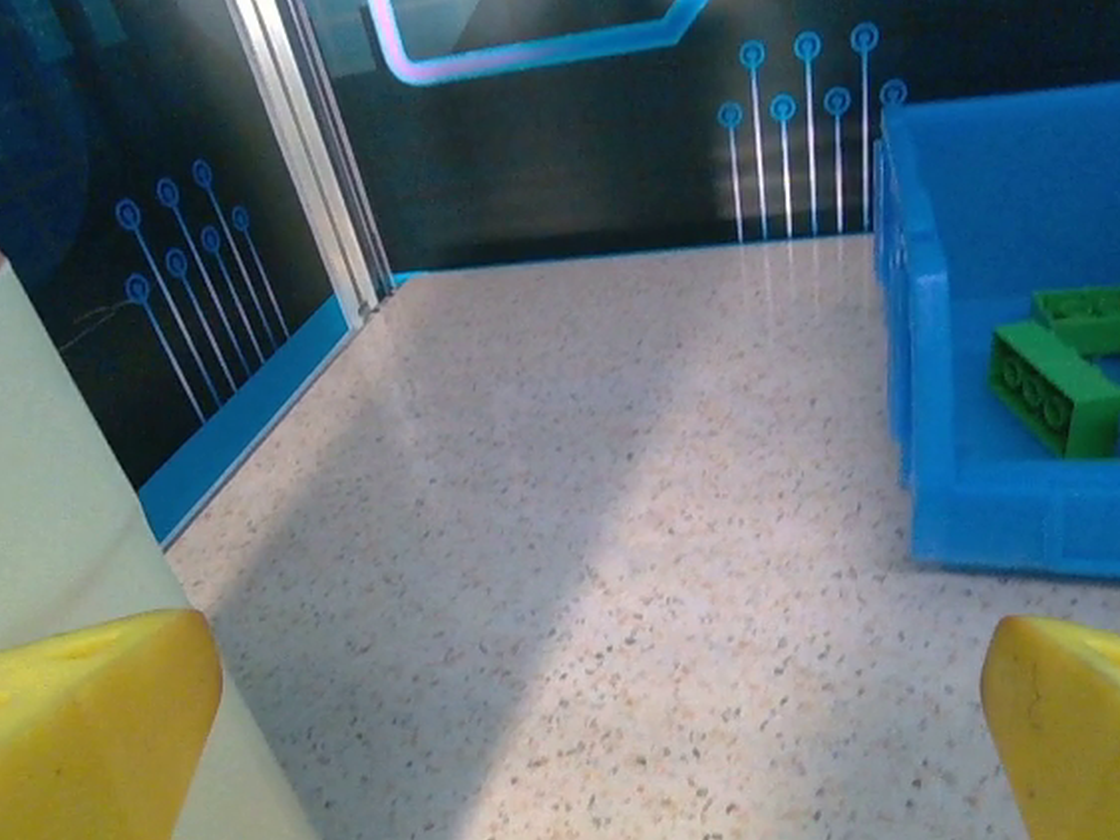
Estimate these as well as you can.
Prompt: Tell me the width of the curved green brick at 1059,395 in the real world.
Response: About 3.5 centimeters across.

Prompt: How long is the curved green brick at 1059,395 from one end to the other?
Response: Roughly 6.9 centimeters at its longest.

Prompt: Check which of the curved green brick at 1059,395 and the blue tray is farther from the camera.
Response: The more distant is the blue tray.

